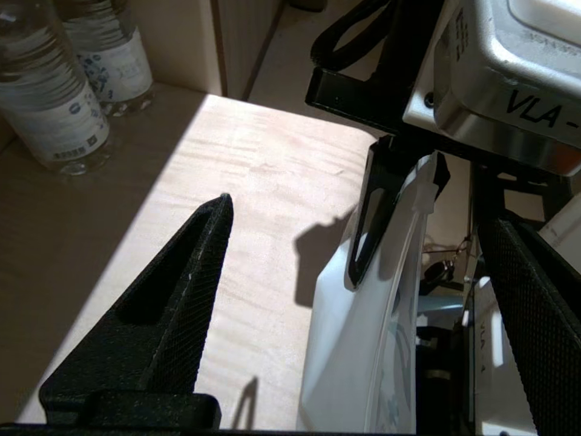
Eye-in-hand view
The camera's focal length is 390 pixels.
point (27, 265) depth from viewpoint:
34 centimeters.
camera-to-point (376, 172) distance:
17 centimeters.
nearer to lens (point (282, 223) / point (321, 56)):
Point (321, 56).
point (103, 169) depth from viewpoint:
39 centimeters.
